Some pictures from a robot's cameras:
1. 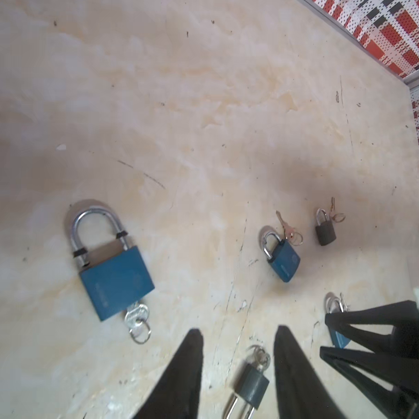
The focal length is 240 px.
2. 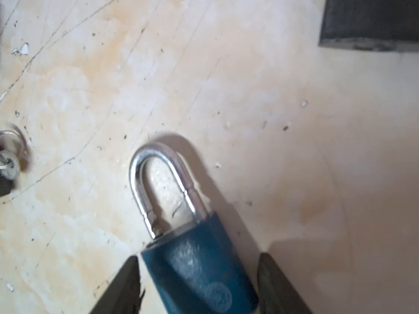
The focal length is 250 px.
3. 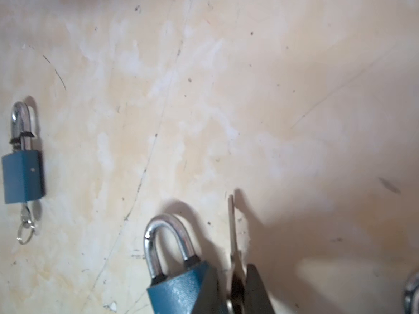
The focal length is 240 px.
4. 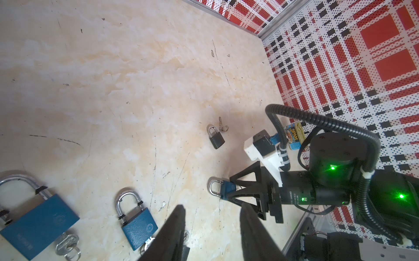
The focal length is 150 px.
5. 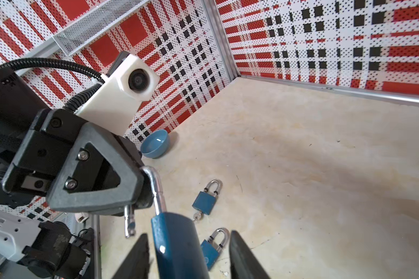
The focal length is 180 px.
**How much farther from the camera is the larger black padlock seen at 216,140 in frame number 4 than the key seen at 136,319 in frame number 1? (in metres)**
0.139

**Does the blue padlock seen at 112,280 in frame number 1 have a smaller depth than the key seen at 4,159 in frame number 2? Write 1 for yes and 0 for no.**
0

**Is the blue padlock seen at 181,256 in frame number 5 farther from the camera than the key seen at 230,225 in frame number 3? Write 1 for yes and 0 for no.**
0

